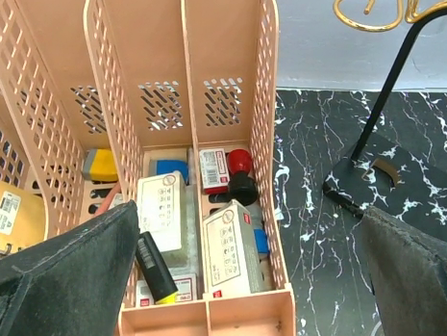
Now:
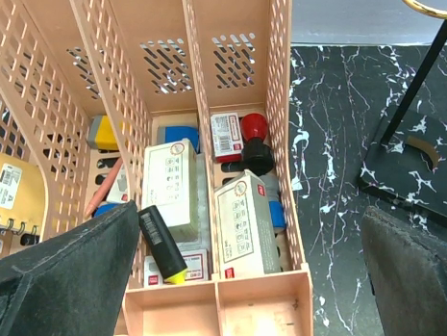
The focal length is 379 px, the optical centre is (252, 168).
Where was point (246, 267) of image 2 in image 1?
[233, 289]
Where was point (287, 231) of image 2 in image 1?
[271, 257]
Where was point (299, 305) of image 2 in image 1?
[282, 326]
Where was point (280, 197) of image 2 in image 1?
[263, 226]
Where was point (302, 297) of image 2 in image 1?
[285, 318]
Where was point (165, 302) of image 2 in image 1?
[156, 324]
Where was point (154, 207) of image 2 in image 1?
[147, 233]
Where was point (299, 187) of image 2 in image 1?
[281, 217]
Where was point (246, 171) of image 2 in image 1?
[233, 201]
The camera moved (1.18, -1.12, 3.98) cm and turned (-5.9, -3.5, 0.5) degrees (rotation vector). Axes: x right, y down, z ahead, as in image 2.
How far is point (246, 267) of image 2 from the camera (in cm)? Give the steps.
In image 1: (233, 289)
Lens distortion: small
With the camera's turn undone = (233, 289) rotated by (5.9, 3.5, -0.5) degrees = (257, 247)
Shift in y = 247 − 267 = -20 px
Pixels from centre = 247 − 168 = 79 px
Depth = (focal length × move down − pixels from centre × move ahead) ÷ shift = (379 × (-1.12) − 79 × 3.98) ÷ (-20) = (-424.48 − 314.42) ÷ (-20) = -738.9 ÷ (-20) = 36.9 cm
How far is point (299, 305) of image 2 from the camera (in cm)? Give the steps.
In image 1: (282, 326)
Lens distortion: small
With the camera's turn undone = (282, 326) rotated by (5.9, 3.5, -0.5) degrees = (305, 282)
Shift in y = 282 − 305 = -23 px
Pixels from centre = 282 − 168 = 114 px
Depth = (focal length × move down − pixels from centre × move ahead) ÷ shift = (379 × (-1.12) − 114 × 3.98) ÷ (-23) = (-424.48 − 453.72) ÷ (-23) = -878.2 ÷ (-23) = 38.2 cm
